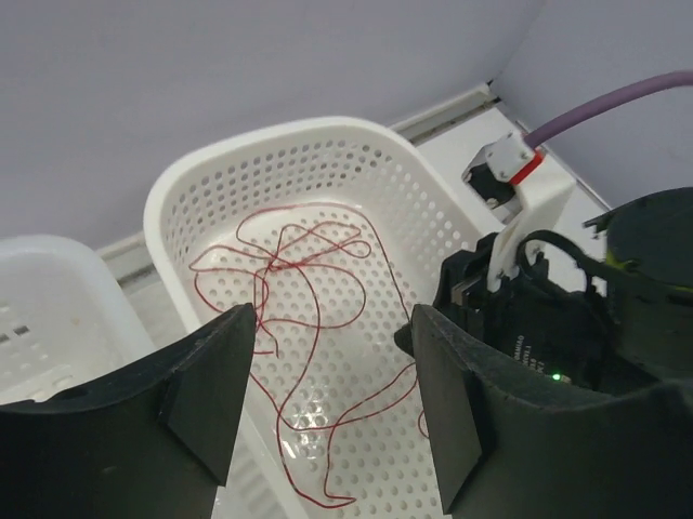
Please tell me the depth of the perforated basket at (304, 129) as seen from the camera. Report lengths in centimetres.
35 centimetres
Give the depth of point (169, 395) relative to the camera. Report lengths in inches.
3 inches
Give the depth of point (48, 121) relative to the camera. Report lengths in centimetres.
23 centimetres
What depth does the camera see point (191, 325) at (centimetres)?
25 centimetres
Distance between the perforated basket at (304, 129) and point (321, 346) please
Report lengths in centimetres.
18 centimetres
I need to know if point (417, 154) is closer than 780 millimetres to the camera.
Yep
